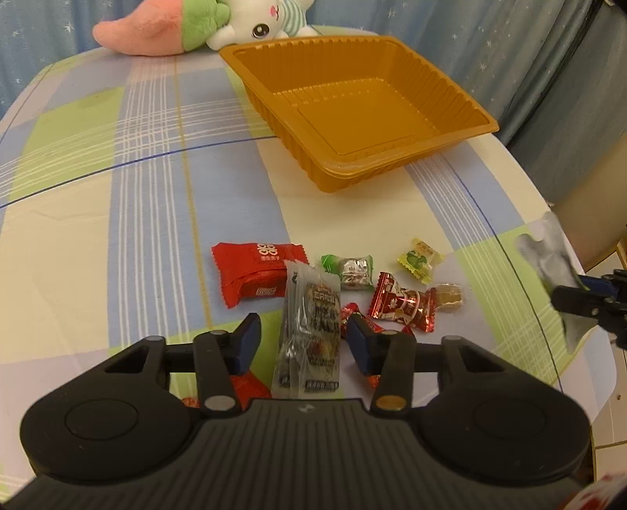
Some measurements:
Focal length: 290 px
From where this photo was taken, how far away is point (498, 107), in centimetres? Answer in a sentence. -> Looking through the camera, point (498, 107) is about 95.3 cm away.
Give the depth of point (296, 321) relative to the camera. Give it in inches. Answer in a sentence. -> The depth of point (296, 321) is 6.3 in.
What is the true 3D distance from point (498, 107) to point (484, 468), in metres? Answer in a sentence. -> Measured point to point, point (498, 107) and point (484, 468) are 1.375 m apart.
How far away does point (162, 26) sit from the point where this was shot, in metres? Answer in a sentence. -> Measured from the camera, point (162, 26) is 0.280 m away.
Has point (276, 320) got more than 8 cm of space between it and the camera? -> Yes
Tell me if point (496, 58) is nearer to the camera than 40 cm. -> No
